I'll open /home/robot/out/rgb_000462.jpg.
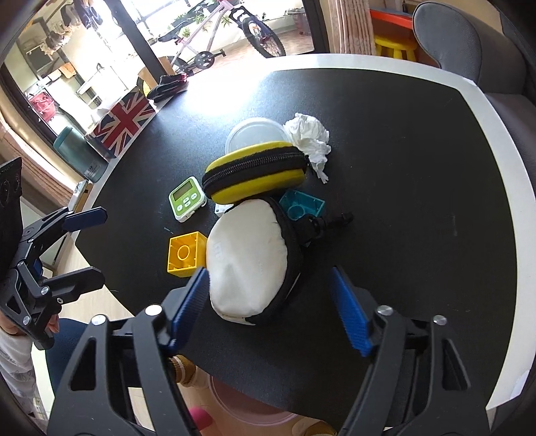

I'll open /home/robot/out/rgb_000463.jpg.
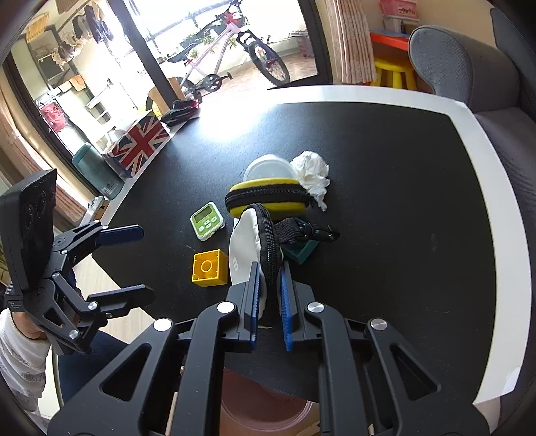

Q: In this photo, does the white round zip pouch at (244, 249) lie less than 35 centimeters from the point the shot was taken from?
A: Yep.
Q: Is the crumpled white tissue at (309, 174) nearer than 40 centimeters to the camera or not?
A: Yep.
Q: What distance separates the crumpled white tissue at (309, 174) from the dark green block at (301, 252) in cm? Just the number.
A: 8.2
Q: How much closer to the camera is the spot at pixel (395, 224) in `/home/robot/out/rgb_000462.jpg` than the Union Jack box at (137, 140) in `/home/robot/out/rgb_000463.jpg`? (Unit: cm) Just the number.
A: 28.0
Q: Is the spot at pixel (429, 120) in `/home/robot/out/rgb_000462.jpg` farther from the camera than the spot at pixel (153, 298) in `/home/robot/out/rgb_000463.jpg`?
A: Yep.
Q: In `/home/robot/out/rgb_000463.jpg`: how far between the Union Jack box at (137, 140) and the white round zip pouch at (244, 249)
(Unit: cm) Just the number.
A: 46.6
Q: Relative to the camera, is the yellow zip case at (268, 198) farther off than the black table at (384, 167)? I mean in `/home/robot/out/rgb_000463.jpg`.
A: Nope.
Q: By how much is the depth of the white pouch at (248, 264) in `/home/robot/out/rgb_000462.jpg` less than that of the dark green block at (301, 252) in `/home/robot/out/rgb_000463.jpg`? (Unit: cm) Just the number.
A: 5.7
